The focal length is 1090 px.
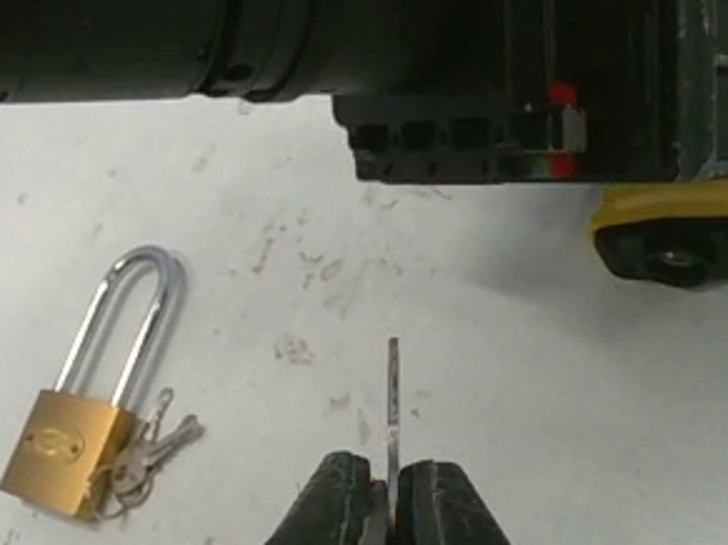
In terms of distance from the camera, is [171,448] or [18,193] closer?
[171,448]

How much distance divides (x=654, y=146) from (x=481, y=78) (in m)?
0.04

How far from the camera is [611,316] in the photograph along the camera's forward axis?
1.044 ft

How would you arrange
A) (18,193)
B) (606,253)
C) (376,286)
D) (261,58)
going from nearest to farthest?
(261,58)
(606,253)
(376,286)
(18,193)

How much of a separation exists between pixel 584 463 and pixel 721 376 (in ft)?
0.15

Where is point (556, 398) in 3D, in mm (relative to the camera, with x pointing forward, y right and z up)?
(316, 57, -37)

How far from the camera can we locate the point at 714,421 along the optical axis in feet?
0.93

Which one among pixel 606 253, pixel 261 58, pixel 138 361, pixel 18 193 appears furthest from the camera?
pixel 18 193

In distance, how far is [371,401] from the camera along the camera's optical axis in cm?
36.0

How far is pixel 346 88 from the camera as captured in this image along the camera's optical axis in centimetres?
23.8

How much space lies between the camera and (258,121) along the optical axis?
0.47 metres

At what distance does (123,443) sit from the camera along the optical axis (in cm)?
42.4

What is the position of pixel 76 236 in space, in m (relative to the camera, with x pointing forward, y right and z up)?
(0.520, -0.135, 0.016)

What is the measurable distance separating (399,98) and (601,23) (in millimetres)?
52

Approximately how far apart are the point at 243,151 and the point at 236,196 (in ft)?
0.07

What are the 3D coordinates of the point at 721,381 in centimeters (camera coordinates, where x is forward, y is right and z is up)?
(28.7, 9.6, -2.9)

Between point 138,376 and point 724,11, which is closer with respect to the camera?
point 724,11

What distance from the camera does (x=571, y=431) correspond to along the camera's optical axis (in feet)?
1.01

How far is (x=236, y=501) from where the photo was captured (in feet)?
1.24

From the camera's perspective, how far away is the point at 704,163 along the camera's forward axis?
0.22 metres

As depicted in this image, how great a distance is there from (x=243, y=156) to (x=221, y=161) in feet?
0.05

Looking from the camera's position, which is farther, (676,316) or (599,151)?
(676,316)

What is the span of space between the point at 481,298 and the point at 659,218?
78mm
